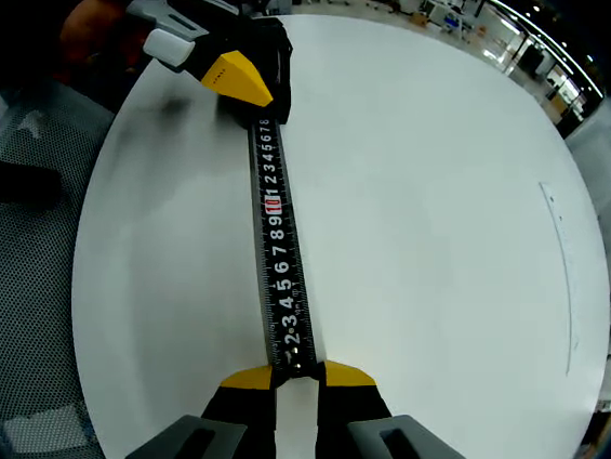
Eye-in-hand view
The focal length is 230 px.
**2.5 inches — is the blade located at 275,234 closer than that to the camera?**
no

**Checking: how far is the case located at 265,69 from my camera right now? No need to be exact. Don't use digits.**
five inches

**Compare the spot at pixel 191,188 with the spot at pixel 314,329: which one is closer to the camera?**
the spot at pixel 314,329

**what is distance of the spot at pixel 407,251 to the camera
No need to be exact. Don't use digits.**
six inches

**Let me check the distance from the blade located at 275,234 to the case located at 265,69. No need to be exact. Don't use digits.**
five inches

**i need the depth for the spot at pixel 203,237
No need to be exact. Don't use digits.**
six inches

